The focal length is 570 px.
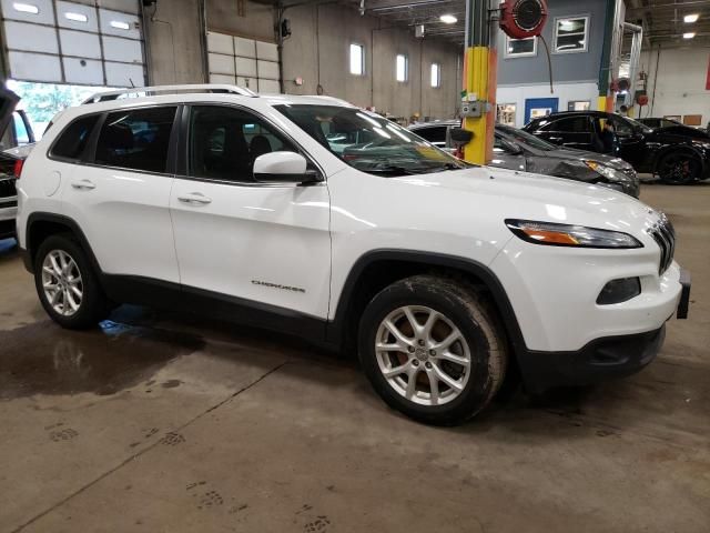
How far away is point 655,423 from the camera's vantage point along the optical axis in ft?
8.92

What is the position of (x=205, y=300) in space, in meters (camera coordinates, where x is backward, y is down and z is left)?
(-3.27, 0.19, 0.86)

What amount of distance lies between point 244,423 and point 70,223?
6.30 ft

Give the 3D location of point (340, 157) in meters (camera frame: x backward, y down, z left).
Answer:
(-2.88, -0.55, 0.08)

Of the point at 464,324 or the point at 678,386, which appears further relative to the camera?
the point at 678,386

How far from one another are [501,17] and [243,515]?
5.65 metres

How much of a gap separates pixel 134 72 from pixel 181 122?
12.6 m

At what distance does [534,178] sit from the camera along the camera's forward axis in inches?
126

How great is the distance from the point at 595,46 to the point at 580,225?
1749cm

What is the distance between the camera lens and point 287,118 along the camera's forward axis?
301cm

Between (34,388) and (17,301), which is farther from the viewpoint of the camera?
(17,301)

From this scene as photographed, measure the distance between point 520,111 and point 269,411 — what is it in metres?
17.7

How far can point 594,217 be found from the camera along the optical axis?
241 cm

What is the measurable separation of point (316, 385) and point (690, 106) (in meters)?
35.2

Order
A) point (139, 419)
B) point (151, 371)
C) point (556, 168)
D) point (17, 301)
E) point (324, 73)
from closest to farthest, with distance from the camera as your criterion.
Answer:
point (139, 419) < point (151, 371) < point (17, 301) < point (556, 168) < point (324, 73)

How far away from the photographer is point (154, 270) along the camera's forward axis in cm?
343

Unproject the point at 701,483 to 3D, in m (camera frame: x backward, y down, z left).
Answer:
(-2.24, 0.85, -1.36)

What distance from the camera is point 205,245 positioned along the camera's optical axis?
3164 mm

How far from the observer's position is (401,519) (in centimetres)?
206

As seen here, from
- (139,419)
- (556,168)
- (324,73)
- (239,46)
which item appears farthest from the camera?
(324,73)

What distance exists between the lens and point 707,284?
16.4 feet

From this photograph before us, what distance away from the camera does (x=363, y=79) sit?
22953 millimetres
